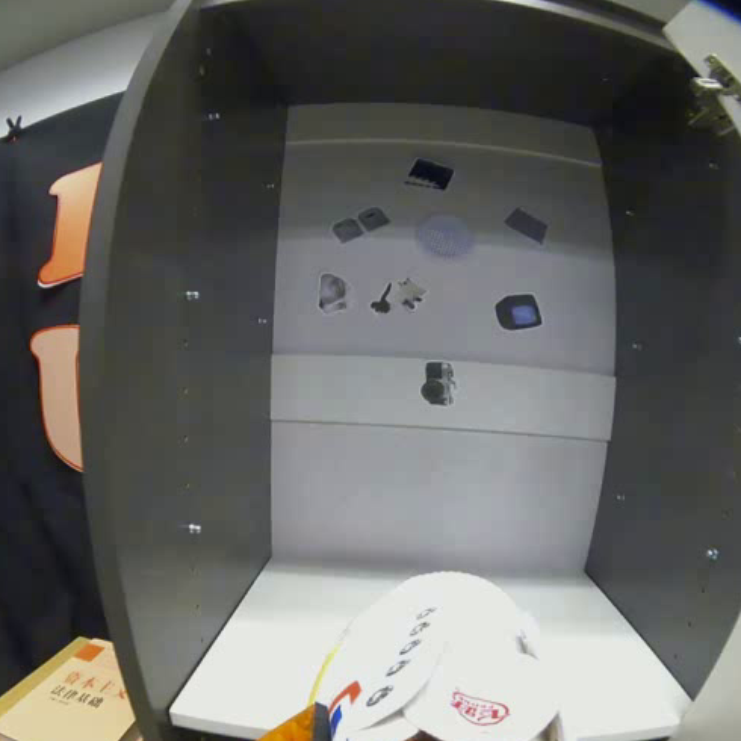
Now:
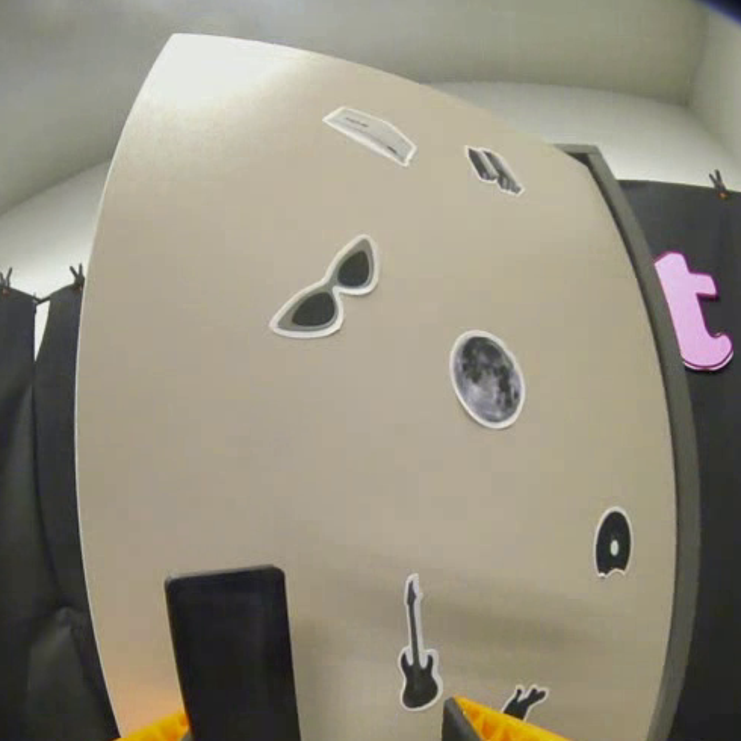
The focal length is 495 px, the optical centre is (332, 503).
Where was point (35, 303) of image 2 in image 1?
out of view
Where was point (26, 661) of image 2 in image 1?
out of view
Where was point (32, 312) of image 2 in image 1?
out of view
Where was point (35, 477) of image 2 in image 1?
out of view
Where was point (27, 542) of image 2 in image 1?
out of view
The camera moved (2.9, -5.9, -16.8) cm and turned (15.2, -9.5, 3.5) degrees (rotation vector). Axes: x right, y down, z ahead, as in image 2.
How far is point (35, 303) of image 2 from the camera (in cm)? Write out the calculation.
Match in image 1: out of view, so can't triangulate
Depth by eye ≈ 110.9 cm
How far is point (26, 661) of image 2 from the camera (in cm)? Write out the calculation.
Match in image 1: out of view, so can't triangulate
Depth by eye ≈ 91.3 cm
